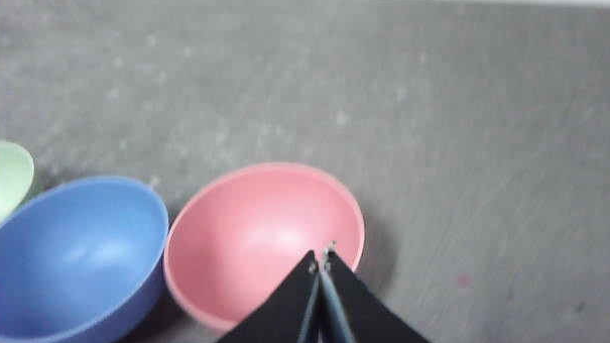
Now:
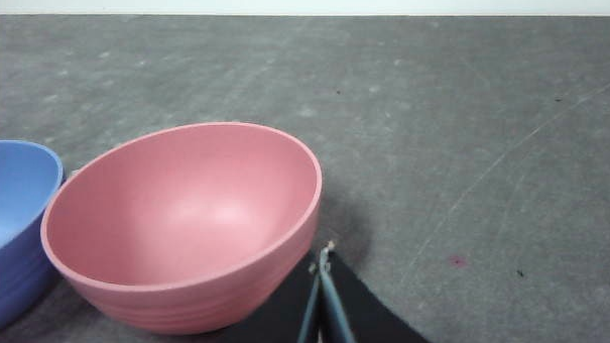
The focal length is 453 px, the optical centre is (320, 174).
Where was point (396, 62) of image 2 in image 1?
[422, 58]
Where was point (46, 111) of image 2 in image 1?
[113, 109]
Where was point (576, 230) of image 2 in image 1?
[559, 255]
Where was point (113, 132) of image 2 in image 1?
[177, 136]
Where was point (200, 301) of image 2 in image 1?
hidden
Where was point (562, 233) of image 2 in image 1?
[548, 257]
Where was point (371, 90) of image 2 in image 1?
[399, 94]
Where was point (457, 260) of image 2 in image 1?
[463, 279]
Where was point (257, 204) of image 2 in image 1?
[309, 228]
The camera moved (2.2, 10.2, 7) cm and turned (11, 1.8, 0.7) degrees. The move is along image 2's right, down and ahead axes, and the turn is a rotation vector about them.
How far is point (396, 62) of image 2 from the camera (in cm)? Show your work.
Same point in image 1: (422, 58)
Lens distortion: small
Without the rotation = (422, 58) rotated by (-11, -1.8, -0.7) degrees = (403, 147)
Parallax in y = 147 - 62 = 85 px
Pixels from centre = 147 - 174 = -27 px
Depth = (focal length * move down - pixels from centre * move ahead) / parallax = (453 * 10.2 - (-27) * 7) / 85 = (4620.6 - (-189)) / 85 = 4809.6 / 85 = 56.6 cm
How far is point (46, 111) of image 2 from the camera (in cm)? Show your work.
Same point in image 1: (113, 109)
Lens distortion: small
Without the rotation = (113, 109) rotated by (-11, -1.8, -0.7) degrees = (97, 199)
Parallax in y = 199 - 111 = 88 px
Pixels from centre = 199 - 174 = 25 px
Depth = (focal length * move down - pixels from centre * move ahead) / parallax = (453 * 10.2 - 25 * 7) / 88 = (4620.6 - 175) / 88 = 4445.6 / 88 = 50.5 cm
